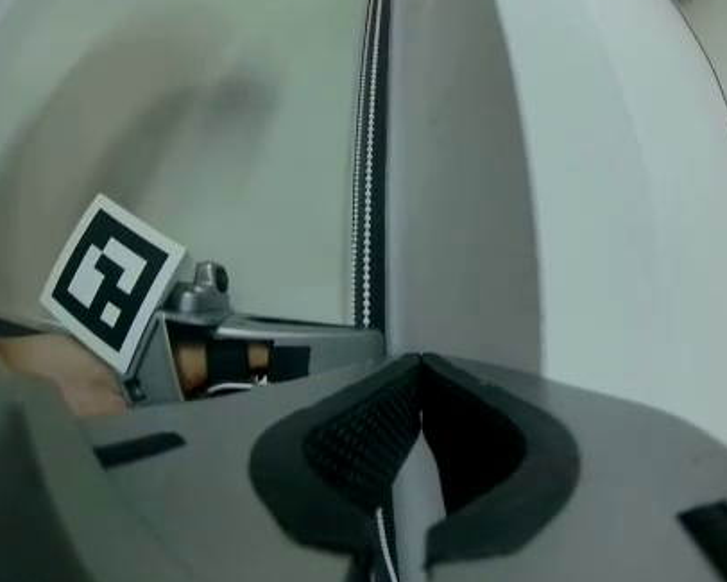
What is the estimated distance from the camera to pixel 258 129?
0.793 feet

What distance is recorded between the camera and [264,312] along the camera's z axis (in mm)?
255

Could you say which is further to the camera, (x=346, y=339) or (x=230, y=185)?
(x=230, y=185)

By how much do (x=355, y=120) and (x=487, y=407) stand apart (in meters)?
0.289

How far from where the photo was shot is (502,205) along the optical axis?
0.101 m

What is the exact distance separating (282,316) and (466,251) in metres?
0.187

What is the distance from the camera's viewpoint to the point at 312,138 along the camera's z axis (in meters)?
0.252

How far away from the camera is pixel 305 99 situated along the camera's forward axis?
247 mm

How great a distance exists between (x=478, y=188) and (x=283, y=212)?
0.637 ft

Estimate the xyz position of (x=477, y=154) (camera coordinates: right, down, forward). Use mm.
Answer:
(53, -64, 110)

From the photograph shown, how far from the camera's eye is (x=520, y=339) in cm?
10.2

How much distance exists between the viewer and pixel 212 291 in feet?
0.594

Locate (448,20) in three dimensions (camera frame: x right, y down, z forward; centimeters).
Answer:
(4.6, -16.9, 11.1)

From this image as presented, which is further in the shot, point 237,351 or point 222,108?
point 222,108

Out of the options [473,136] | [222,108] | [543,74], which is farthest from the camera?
[222,108]

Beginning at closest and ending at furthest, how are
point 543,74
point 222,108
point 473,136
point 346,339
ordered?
point 543,74
point 473,136
point 346,339
point 222,108

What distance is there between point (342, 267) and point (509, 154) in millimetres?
195

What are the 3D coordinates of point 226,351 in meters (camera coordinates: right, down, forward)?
(-0.073, 0.034, 0.146)

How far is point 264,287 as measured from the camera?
0.835ft

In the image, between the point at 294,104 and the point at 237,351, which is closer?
the point at 237,351

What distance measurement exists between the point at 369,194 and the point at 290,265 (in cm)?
10.6

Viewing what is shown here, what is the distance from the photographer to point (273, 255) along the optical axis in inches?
10.00

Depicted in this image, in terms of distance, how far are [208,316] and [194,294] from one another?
18 millimetres
